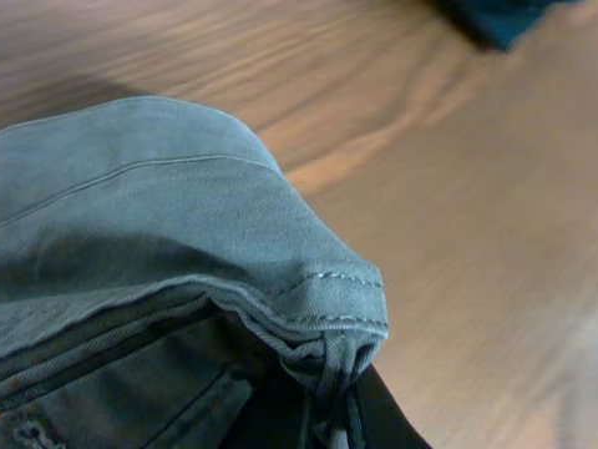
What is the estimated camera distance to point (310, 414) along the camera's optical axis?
2.72 inches

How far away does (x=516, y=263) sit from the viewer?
0.26m

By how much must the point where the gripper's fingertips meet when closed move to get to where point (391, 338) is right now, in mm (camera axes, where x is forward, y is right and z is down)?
(117, 43, 27)

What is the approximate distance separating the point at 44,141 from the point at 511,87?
1.055ft

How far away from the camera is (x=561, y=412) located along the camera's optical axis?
0.23m

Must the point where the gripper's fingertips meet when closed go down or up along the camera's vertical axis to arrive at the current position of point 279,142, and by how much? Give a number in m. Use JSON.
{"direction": "up", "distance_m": 0.079}

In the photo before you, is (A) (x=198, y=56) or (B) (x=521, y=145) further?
(B) (x=521, y=145)

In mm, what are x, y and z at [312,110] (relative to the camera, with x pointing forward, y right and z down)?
(241, 8, -68)

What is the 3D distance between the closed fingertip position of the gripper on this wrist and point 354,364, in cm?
1.8

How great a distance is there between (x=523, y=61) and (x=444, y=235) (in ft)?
0.66

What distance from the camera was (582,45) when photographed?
0.38 meters

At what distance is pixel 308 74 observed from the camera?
0.816 feet

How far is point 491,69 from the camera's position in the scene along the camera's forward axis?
0.31 m

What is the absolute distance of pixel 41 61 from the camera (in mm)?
197

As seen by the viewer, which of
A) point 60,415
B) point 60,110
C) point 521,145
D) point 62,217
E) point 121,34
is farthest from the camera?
point 521,145

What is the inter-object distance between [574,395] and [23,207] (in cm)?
31.3

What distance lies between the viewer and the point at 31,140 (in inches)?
6.98

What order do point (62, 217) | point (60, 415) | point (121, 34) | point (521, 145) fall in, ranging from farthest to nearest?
1. point (521, 145)
2. point (121, 34)
3. point (62, 217)
4. point (60, 415)

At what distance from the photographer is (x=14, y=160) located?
171 millimetres

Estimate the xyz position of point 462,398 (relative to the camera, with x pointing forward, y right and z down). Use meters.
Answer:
(0.215, 0.090, 0.096)

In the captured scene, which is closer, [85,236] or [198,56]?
[85,236]

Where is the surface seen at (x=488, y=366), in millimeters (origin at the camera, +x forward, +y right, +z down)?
(227, 111, 83)

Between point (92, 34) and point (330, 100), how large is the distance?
0.428 ft

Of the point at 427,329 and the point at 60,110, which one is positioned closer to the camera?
the point at 60,110

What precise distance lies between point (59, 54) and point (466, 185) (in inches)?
9.56

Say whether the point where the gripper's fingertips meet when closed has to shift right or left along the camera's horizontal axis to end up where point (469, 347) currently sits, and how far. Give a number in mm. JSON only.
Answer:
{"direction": "right", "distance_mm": 92}

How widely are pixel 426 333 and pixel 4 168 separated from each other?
0.21 meters
